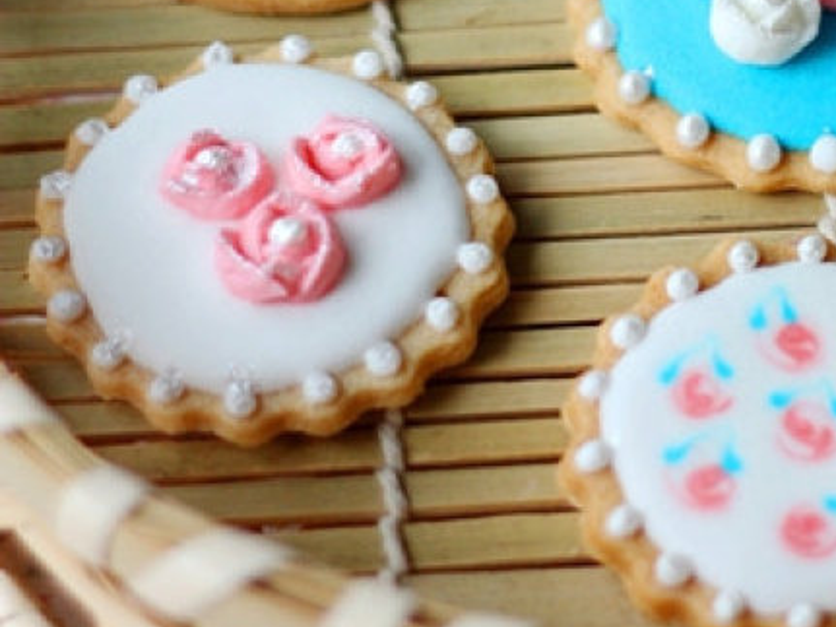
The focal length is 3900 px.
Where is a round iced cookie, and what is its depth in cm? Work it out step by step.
Location: (270, 243)
Edge pixels: (30, 270), (509, 220)
Size in pixels = √((509 − 30)² + (270 − 220)²) = 482 px
Physical size ≈ 5.6 cm
Distance from the camera = focal length × physical size ÷ size in pixels = 3900 × 5.6 ÷ 482 = 45.3 cm
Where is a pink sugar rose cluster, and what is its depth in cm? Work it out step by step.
Location: (276, 210)
Edge pixels: (183, 212), (402, 173)
Size in pixels = √((402 − 183)² + (212 − 173)²) = 222 px
Physical size ≈ 2.6 cm
Distance from the camera = focal length × physical size ÷ size in pixels = 3900 × 2.6 ÷ 222 = 45.7 cm
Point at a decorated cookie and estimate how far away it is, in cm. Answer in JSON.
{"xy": [802, 447], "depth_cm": 43.9}
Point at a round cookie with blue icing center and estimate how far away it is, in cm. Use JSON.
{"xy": [800, 14], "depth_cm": 47.3}
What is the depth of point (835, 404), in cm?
44.4
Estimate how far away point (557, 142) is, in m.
0.482
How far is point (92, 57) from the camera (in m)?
0.487
